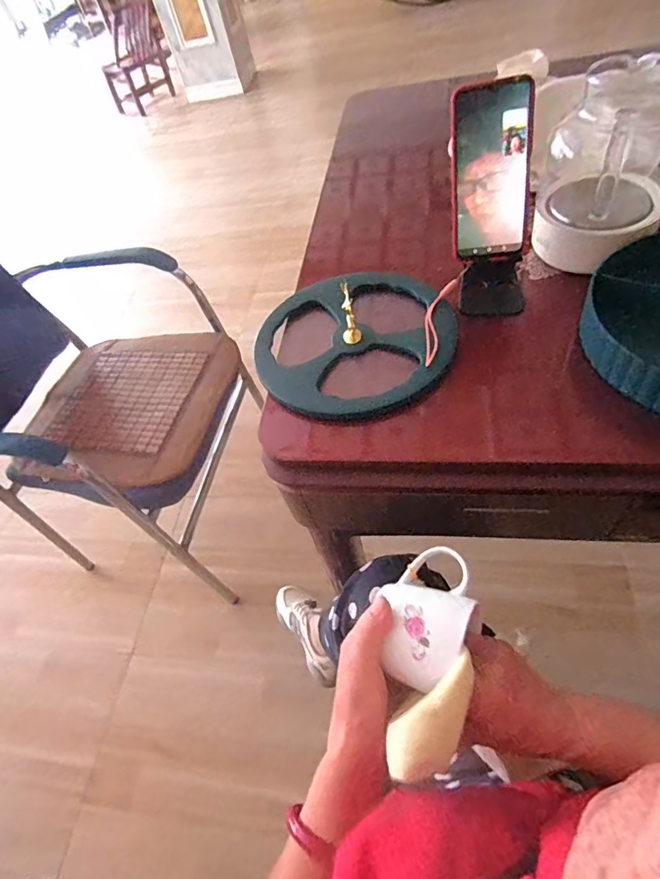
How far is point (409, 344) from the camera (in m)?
0.526
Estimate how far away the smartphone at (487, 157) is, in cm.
50.2
